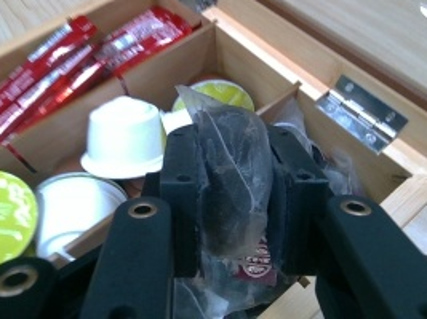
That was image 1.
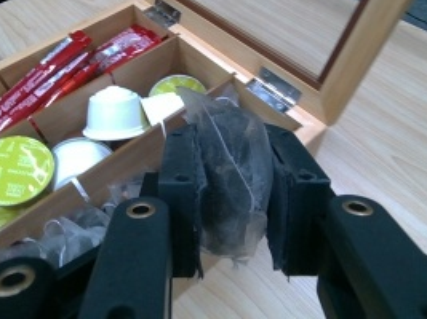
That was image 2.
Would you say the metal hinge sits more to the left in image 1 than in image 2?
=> no
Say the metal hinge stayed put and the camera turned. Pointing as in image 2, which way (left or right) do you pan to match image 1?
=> left
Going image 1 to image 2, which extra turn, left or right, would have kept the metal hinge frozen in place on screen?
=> left
